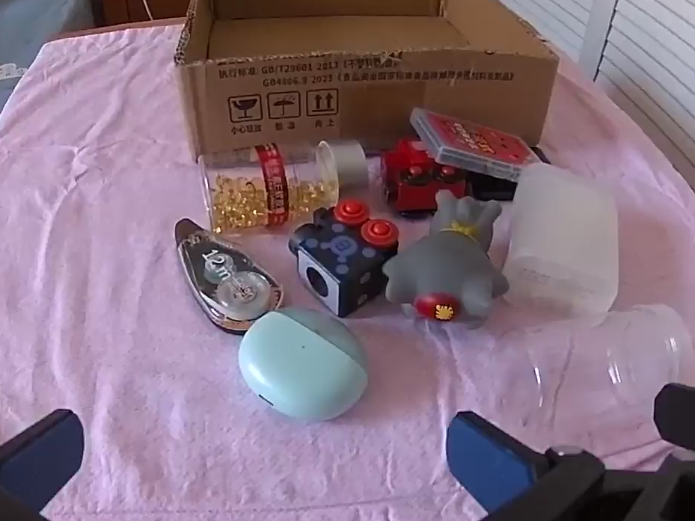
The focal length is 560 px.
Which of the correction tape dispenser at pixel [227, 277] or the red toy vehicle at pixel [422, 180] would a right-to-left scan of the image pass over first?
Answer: the red toy vehicle
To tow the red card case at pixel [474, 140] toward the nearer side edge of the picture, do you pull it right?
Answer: yes
